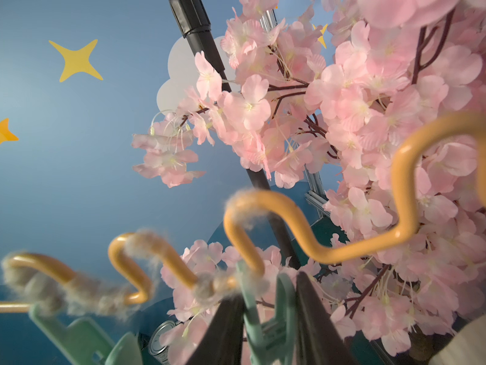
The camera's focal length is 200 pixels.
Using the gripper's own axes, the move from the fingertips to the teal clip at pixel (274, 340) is 0 cm to the right, 0 cm down and 2 cm back.
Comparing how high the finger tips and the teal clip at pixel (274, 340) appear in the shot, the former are higher.
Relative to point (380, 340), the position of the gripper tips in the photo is higher.
